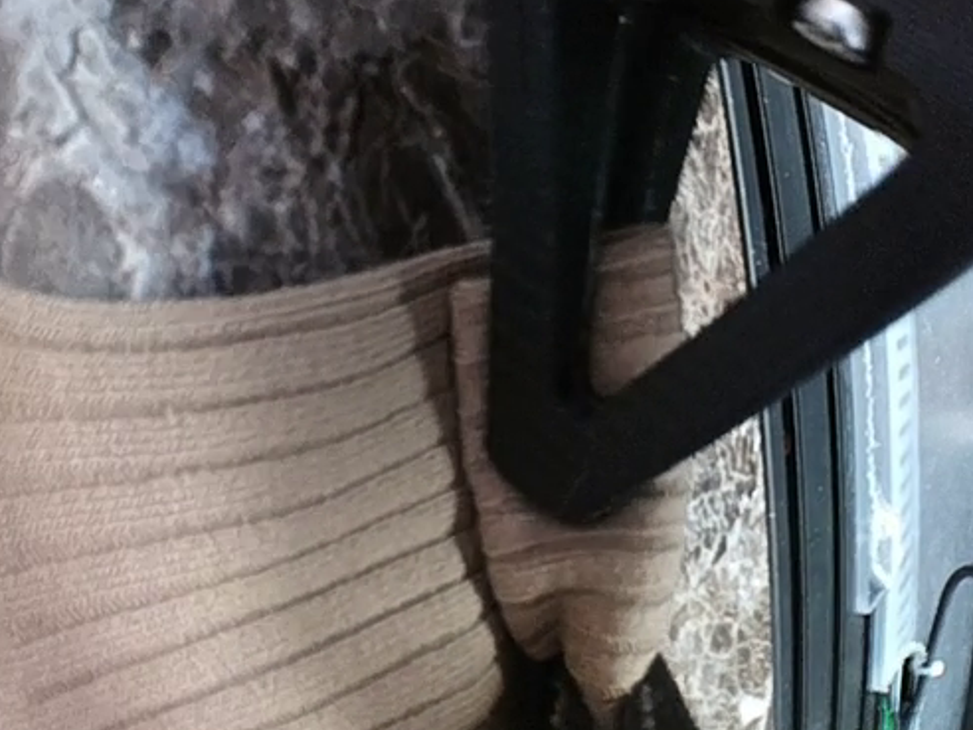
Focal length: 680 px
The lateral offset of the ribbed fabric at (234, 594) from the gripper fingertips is 3.9 centimetres to the left.
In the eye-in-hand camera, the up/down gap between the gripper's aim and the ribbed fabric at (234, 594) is 3.7 centimetres up.
